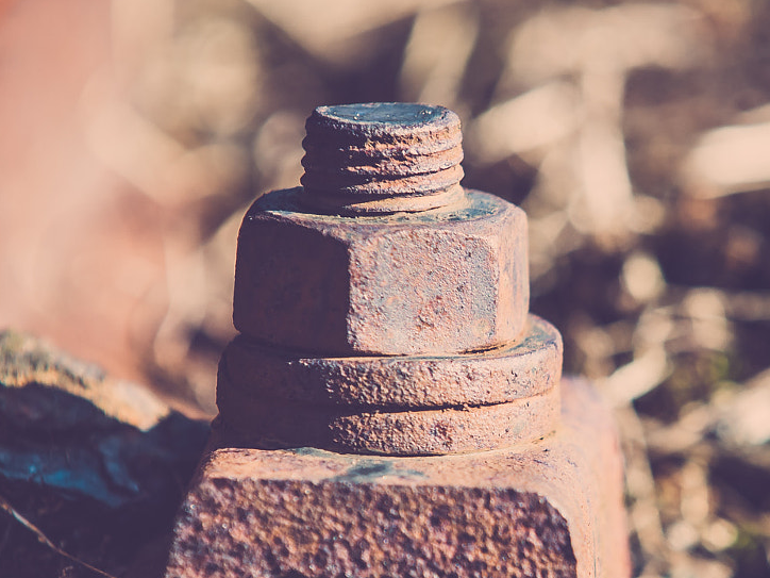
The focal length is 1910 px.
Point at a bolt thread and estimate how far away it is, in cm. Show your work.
Position in the image: (383, 159)
Edge pixels: (304, 160), (461, 157)
Span in the image = sqrt((461 - 304)**2 + (160 - 157)**2) = 157 px
Physical span ~ 2.2 cm
Depth = focal length * physical span / span in the image = 1910 * 2.2 / 157 = 26.8 cm
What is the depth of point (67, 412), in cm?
29.2
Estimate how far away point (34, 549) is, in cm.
28.2
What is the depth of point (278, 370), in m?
0.266
